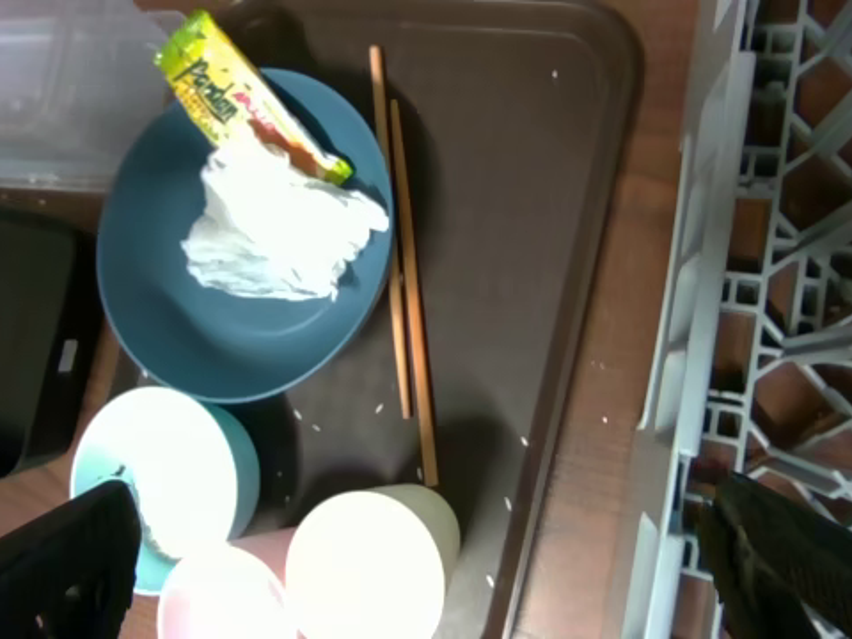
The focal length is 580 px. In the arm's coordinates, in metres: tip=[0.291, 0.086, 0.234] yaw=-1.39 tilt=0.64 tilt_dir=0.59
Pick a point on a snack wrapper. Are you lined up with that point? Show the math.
Snack wrapper: pixel (229, 100)
Going straight down, the gripper lands at: (537, 443)
Gap right in the picture ~ -0.171 m
Gap up in the picture ~ 0.201 m
Picture right, in the arm's axes = (cos(yaw), sin(yaw)) = (cos(-1.39), sin(-1.39)) = (0.180, -0.984)
Picture up, in the arm's axes = (-sin(yaw), cos(yaw)) = (0.984, 0.180)
Move = gap right * picture right + gap up * picture up = -0.171 * (0.180, -0.984) + 0.201 * (0.984, 0.180) = (0.167, 0.204) m
New position = tip + move = (0.291, 0.086) + (0.167, 0.204) = (0.458, 0.290) m
Length of the move = sqrt(0.167**2 + 0.204**2) = 0.264 m
Lined up (within 0.02 m)? 0.264 >= 0.02, so no
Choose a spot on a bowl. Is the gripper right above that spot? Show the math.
Bowl: pixel (226, 347)
Going straight down, the gripper lands at: (537, 443)
Gap right in the picture ~ -0.199 m
Gap up in the picture ~ 0.058 m
Picture right, in the arm's axes = (cos(yaw), sin(yaw)) = (cos(-1.39), sin(-1.39)) = (0.180, -0.984)
Picture up, in the arm's axes = (-sin(yaw), cos(yaw)) = (0.984, 0.180)
Move = gap right * picture right + gap up * picture up = -0.199 * (0.180, -0.984) + 0.058 * (0.984, 0.180) = (0.021, 0.206) m
New position = tip + move = (0.291, 0.086) + (0.021, 0.206) = (0.312, 0.292) m
Length of the move = sqrt(0.021**2 + 0.206**2) = 0.207 m
Lined up (within 0.02 m)? 0.207 >= 0.02, so no
